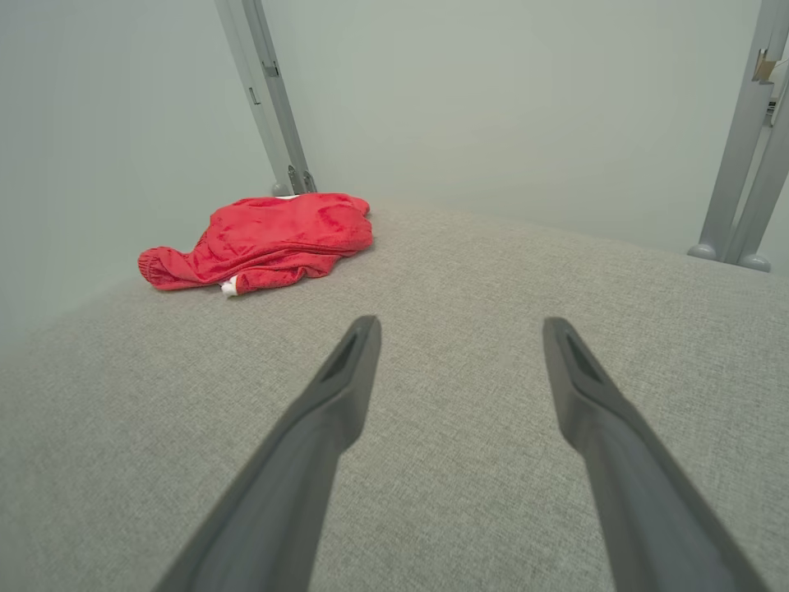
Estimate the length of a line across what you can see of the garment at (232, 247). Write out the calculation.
Real size ≈ 23.2 cm
Endpoints: (138, 264), (370, 224)
Size in the image = √((370 - 138)² + (264 - 224)²) = 235 px
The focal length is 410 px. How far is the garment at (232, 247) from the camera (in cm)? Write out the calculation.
Depth = focal length · real size / size in the image = 410 · 23.2 / 235 = 40.5 cm
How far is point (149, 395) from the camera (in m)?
0.287
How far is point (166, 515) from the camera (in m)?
0.215
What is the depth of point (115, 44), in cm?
70.2
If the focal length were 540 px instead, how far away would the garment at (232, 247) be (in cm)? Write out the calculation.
Depth = focal length · real size / size in the image = 540 · 23.2 / 235 = 53.3 cm
